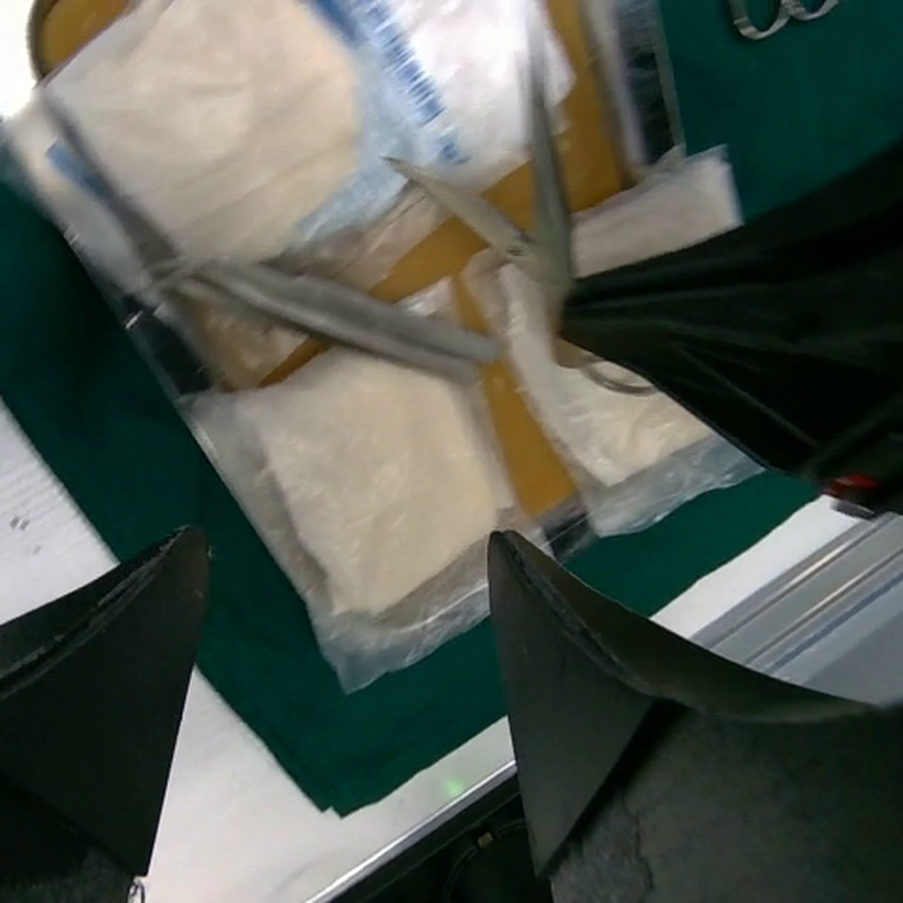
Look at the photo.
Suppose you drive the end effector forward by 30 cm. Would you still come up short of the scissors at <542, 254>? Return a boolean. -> False
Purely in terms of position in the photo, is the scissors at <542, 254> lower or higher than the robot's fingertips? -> Higher.
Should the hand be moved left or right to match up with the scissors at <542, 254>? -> Right.
